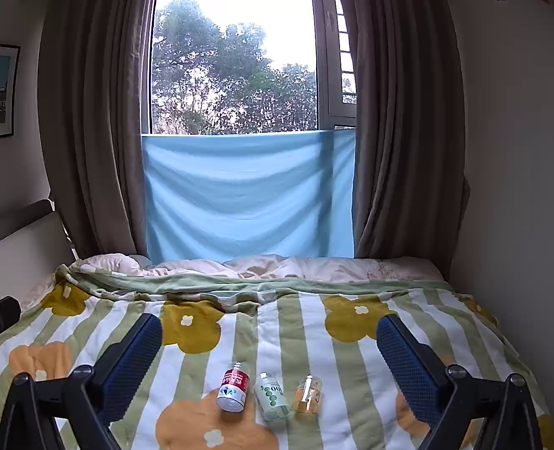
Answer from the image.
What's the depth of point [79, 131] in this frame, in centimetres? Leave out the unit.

80.8

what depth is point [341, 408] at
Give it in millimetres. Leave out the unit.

477

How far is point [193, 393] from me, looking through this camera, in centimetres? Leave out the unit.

51.3

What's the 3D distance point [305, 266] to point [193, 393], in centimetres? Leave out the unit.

69.3

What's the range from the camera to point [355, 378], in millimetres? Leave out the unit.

552

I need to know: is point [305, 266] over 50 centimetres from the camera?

yes

